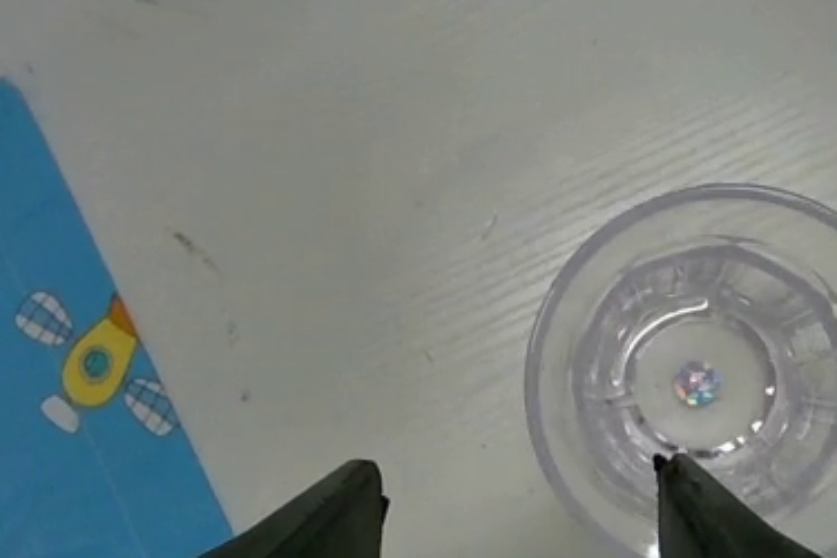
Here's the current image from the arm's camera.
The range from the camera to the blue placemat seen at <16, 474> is 292 mm.
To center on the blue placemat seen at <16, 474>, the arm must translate left.
